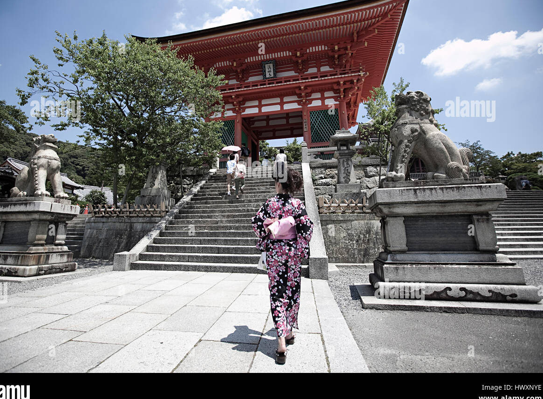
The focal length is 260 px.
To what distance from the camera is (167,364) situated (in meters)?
1.86

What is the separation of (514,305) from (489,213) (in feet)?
3.75

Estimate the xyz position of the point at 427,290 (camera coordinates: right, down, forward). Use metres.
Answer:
(1.98, 1.15, 3.38)

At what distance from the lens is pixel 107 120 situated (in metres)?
7.36

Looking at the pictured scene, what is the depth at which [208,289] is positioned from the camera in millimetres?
4282

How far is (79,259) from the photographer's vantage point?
9.09 m

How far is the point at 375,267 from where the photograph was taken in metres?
4.13

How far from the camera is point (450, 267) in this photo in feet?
11.2

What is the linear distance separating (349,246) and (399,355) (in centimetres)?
550

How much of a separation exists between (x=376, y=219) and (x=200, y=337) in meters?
6.23

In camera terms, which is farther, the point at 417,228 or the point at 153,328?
the point at 417,228

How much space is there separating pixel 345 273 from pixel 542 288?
3063mm

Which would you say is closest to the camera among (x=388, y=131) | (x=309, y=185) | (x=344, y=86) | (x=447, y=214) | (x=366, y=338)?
(x=366, y=338)

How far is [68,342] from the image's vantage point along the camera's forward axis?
217 centimetres

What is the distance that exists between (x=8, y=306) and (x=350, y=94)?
49.9 ft

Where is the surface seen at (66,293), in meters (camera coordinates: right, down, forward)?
(-3.14, 1.43, 3.87)

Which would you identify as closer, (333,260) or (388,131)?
(333,260)

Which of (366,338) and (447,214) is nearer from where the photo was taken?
(366,338)

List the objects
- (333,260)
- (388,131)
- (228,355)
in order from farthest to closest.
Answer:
(388,131) → (333,260) → (228,355)

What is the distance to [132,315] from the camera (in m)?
2.92

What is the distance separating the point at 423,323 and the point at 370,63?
60.7 ft

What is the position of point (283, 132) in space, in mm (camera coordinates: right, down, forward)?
(977, -5402, 20502)

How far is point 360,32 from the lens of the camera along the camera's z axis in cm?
1403
